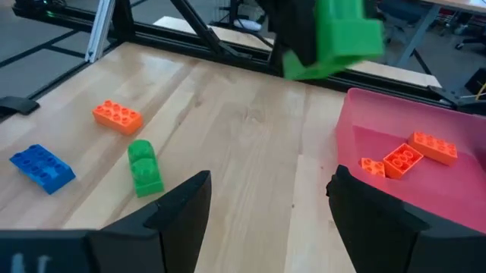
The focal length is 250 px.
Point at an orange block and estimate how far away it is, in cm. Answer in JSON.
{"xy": [117, 117], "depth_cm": 34.0}
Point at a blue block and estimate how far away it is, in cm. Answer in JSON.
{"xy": [42, 167], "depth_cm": 27.3}
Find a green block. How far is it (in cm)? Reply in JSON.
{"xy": [348, 35], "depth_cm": 12.6}
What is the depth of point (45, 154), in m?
0.282
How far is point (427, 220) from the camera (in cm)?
6.2
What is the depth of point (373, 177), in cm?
26.5
